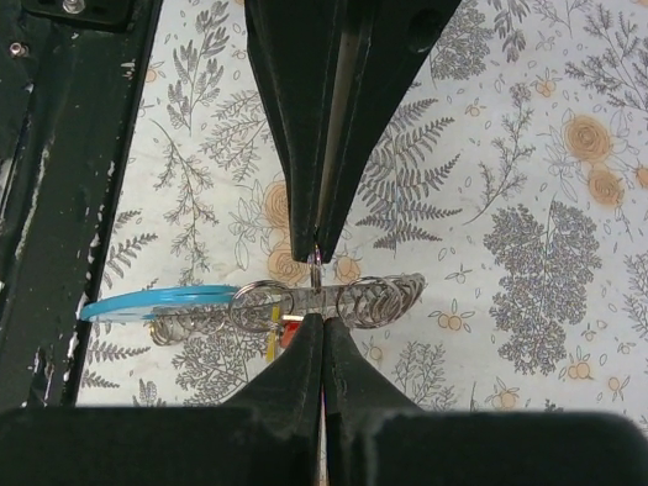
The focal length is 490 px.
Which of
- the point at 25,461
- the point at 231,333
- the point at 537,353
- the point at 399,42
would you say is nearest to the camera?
the point at 25,461

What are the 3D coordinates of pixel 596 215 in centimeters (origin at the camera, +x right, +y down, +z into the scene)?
(20.3, -2.0, 35.7)

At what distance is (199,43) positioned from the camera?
354mm

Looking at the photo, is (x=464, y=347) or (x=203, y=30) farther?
(x=203, y=30)

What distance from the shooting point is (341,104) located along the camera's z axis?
12.7cm

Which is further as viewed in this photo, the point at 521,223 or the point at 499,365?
the point at 521,223

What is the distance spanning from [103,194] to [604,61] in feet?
1.310

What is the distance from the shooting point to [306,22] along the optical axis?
10.7cm

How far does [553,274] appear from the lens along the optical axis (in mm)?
339

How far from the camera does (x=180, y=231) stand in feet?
1.029

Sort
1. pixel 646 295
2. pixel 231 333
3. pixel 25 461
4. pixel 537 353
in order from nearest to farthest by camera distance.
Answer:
pixel 25 461
pixel 231 333
pixel 537 353
pixel 646 295

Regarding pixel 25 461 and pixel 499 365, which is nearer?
pixel 25 461

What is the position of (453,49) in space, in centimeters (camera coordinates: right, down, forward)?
(10.1, -15.0, 38.2)

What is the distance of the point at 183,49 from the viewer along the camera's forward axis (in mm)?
351

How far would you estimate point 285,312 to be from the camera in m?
0.158

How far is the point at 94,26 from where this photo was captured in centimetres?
34.3

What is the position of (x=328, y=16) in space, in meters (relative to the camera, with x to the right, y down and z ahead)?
(0.001, -0.048, 0.106)

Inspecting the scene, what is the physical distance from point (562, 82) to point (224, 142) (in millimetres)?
269

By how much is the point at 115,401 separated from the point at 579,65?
42.1cm

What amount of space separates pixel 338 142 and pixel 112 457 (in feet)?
0.355

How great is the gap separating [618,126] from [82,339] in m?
0.419

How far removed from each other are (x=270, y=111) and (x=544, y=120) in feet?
0.960

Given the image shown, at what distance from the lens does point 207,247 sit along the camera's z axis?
313mm
